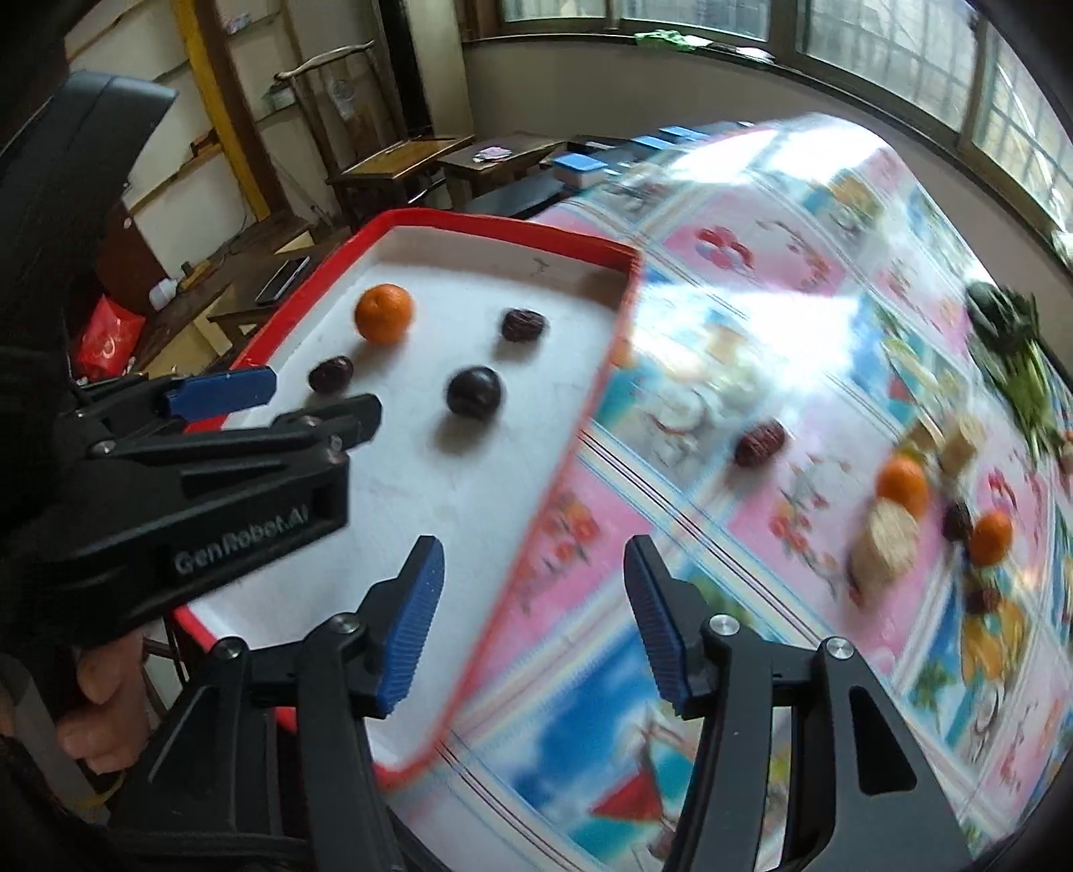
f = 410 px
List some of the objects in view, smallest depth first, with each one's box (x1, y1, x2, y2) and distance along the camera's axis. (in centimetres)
dried red date: [734, 421, 786, 468]; 17.3 cm
dark round fruit: [446, 366, 503, 421]; 19.1 cm
orange fruit: [354, 284, 415, 344]; 21.1 cm
dark round fruit: [500, 309, 547, 342]; 21.7 cm
white tray with red rim: [177, 209, 640, 784]; 24.3 cm
blue box: [552, 152, 608, 190]; 29.1 cm
smartphone: [255, 256, 310, 306]; 82.1 cm
wooden stool: [439, 132, 563, 210]; 107.1 cm
wooden chair: [275, 41, 473, 229]; 112.2 cm

